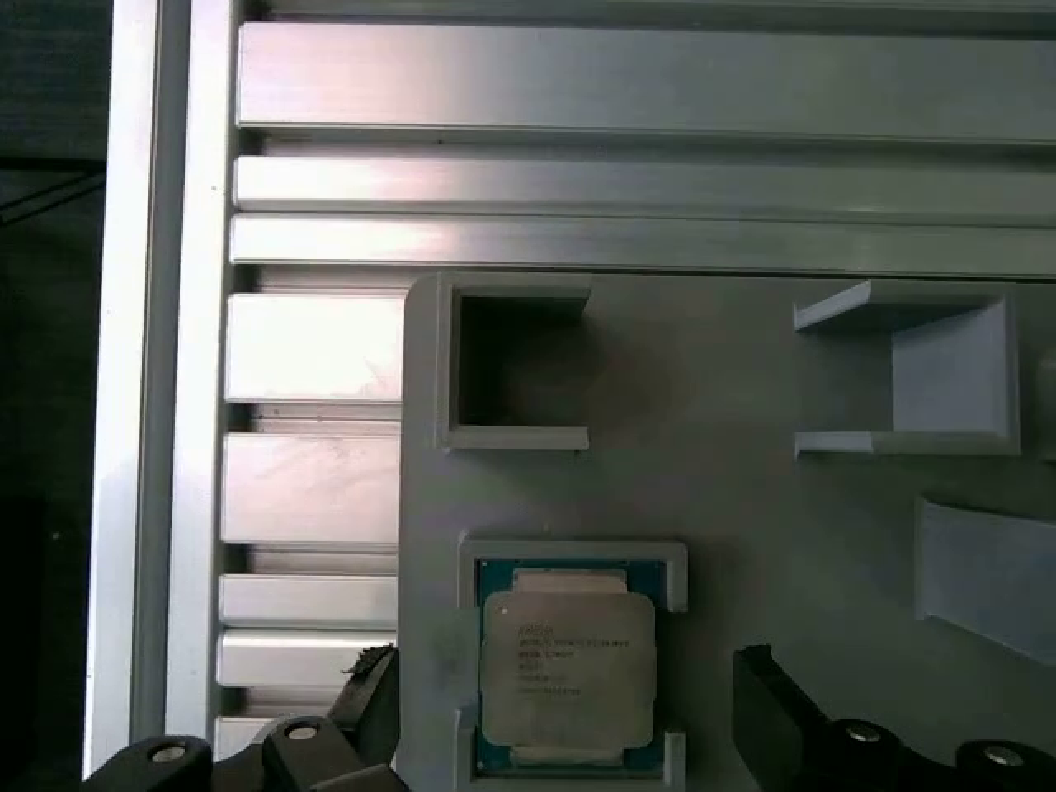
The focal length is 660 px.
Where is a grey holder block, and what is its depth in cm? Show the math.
Pixel: (954, 370)
Opposite edges: (906, 282), (906, 452)
Size in the image = 452 - 282 = 170 px
Real size: about 3.7 cm
Distance = focal length * real size / size in the image = 660 * 3.7 / 170 = 14.4 cm
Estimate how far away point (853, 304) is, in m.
0.149
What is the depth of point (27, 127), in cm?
104.6
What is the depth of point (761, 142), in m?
0.190
